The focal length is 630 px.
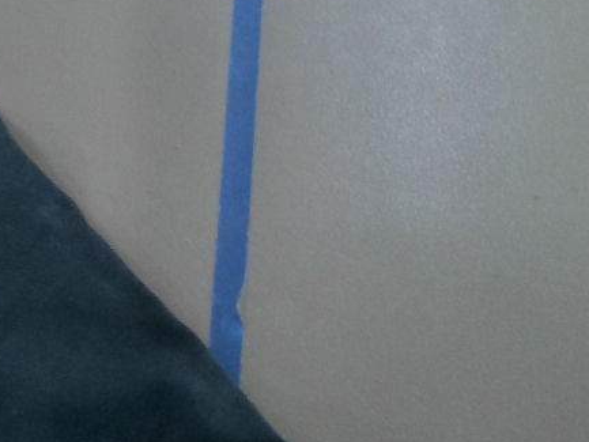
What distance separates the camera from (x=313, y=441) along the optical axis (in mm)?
176

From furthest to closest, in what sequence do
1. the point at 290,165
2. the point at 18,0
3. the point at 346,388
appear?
1. the point at 18,0
2. the point at 290,165
3. the point at 346,388

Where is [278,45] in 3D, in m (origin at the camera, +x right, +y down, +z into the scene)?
(-0.006, -0.059, 0.213)

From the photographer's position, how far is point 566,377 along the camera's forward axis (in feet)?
0.584

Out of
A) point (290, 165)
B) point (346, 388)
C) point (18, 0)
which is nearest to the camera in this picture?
point (346, 388)

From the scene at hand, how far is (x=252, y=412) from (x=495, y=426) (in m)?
0.067

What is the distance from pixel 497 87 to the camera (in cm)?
20.3

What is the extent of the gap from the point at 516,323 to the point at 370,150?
0.218 feet

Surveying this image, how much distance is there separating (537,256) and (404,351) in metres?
0.047

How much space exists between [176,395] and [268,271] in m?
0.046

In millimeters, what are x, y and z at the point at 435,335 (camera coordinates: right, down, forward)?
(40, 33, 183)

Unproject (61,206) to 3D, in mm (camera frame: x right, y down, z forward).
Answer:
(-76, -5, 200)

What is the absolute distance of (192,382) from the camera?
179 mm

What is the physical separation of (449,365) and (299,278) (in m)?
0.049

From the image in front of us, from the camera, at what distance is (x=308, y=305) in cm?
18.8

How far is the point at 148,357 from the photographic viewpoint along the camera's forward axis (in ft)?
0.601

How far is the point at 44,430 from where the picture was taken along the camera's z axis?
0.178 meters

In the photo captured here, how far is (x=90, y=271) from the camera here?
0.193 meters

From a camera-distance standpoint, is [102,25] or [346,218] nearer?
[346,218]

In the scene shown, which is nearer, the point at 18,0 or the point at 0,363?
the point at 0,363

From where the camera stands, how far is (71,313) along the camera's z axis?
0.621ft

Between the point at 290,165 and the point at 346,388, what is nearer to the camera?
the point at 346,388

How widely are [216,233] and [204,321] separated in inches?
1.10
